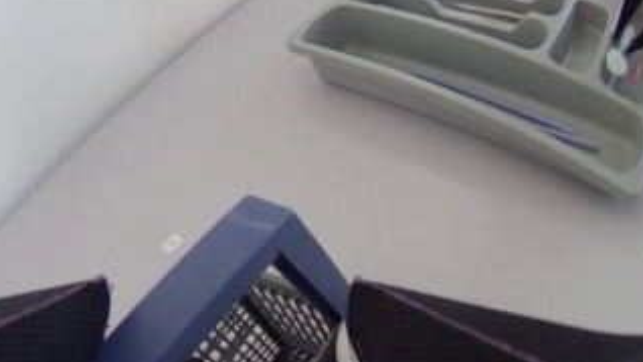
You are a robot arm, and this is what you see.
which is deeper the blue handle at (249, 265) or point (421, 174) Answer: point (421, 174)
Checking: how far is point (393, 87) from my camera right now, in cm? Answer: ~40.7 cm
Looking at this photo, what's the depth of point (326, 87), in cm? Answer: ~48.0 cm
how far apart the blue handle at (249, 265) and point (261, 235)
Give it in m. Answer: ~0.009 m
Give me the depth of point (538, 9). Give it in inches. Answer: ~17.1 in
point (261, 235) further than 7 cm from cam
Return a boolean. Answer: true
